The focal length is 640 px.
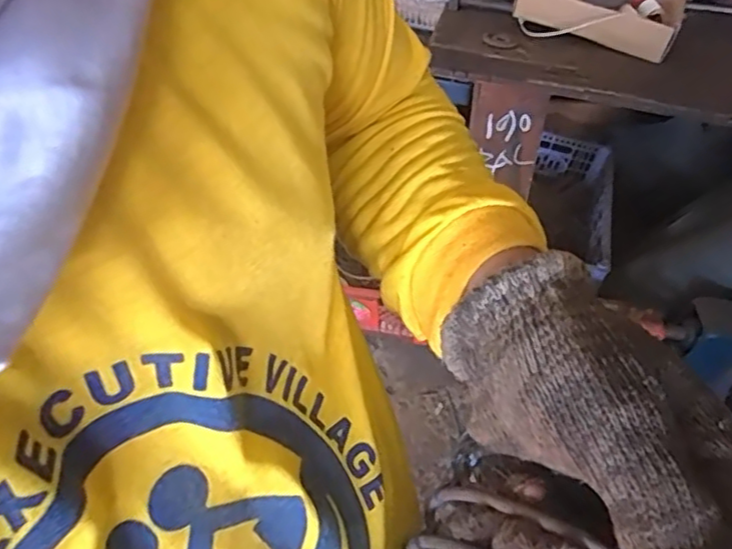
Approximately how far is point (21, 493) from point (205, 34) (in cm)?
13.5

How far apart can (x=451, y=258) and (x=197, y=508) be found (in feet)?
0.447

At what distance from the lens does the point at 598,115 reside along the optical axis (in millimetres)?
1826

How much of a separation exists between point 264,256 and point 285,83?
0.060m

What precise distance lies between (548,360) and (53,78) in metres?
0.163

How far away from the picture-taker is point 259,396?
255 mm

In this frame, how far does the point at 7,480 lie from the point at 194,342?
0.188ft

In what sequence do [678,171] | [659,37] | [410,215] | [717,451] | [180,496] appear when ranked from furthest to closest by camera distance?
1. [678,171]
2. [659,37]
3. [410,215]
4. [180,496]
5. [717,451]

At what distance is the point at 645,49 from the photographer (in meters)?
1.001

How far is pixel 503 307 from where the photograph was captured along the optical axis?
0.787 ft

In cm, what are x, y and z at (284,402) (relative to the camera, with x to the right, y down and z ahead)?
(-3.1, 5.0, 26.8)

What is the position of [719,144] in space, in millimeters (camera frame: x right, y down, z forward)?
(866, -317, 1476)

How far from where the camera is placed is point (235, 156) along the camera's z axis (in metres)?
0.203

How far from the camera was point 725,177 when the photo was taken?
4.808ft

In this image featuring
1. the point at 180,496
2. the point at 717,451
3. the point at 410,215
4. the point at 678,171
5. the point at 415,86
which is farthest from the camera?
the point at 678,171

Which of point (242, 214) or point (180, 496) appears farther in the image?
point (180, 496)

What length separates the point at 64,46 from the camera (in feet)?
0.467

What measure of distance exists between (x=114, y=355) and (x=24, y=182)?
82 millimetres

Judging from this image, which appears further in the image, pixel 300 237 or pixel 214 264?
pixel 300 237

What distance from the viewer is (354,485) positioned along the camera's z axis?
29.1 centimetres

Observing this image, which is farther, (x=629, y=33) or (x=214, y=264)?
(x=629, y=33)

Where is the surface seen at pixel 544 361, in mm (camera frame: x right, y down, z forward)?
(60, 29, 215)

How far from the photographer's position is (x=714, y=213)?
4.890 feet
